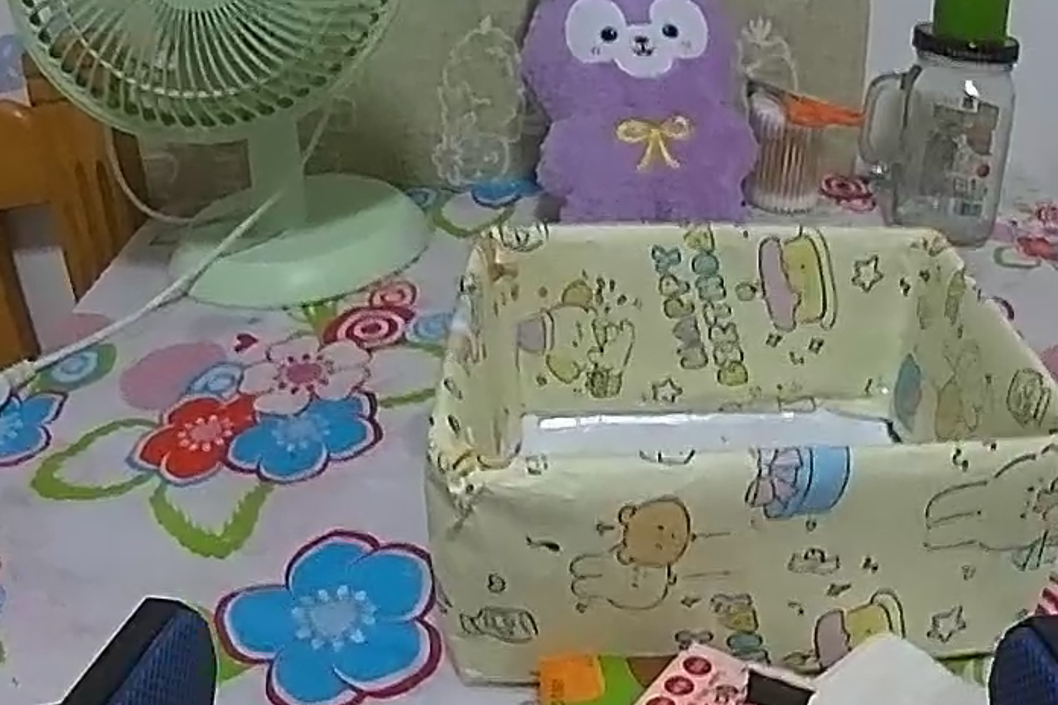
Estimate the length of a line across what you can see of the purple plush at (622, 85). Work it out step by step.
Physical size: about 13.3 cm
Edges: (534, 98), (738, 70)
Size in pixels = sqrt((738 - 534)^2 + (98 - 70)^2) = 206 px
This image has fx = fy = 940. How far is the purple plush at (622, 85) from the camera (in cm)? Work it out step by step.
Distance from the camera = focal length * physical size / size in pixels = 940 * 13.3 / 206 = 60.7 cm
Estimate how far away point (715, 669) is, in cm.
26.6
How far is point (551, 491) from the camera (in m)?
0.241
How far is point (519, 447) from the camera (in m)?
0.394
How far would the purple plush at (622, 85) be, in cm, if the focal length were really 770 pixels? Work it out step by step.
Distance from the camera = focal length * physical size / size in pixels = 770 * 13.3 / 206 = 49.7 cm
